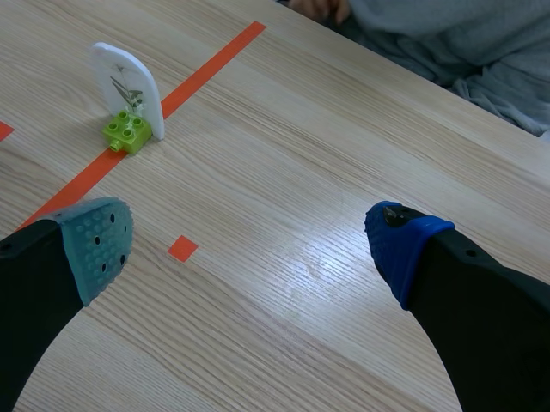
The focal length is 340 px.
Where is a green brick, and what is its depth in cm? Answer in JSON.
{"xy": [126, 132], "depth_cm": 32.8}
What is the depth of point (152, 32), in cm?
43.1
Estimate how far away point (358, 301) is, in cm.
31.5
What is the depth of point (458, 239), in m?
0.086
